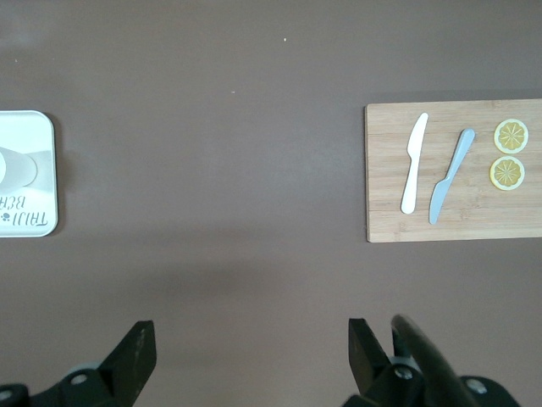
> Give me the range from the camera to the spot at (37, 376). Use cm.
60
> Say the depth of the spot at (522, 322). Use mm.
587
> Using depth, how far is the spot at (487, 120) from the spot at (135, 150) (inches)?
24
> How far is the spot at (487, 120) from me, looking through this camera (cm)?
56
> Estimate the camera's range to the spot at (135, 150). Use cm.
58
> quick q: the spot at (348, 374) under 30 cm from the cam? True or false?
false
